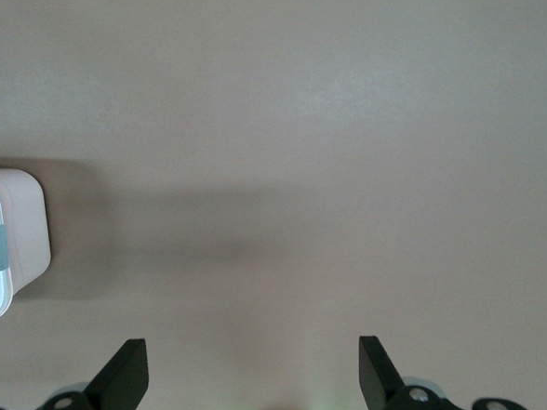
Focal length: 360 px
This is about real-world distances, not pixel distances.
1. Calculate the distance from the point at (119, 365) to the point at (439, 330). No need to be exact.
66 centimetres
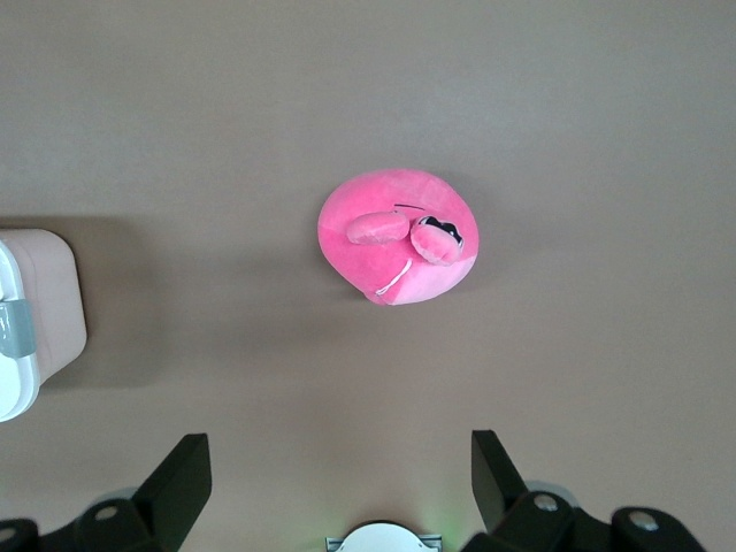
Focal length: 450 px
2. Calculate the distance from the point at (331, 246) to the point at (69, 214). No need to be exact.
39 centimetres
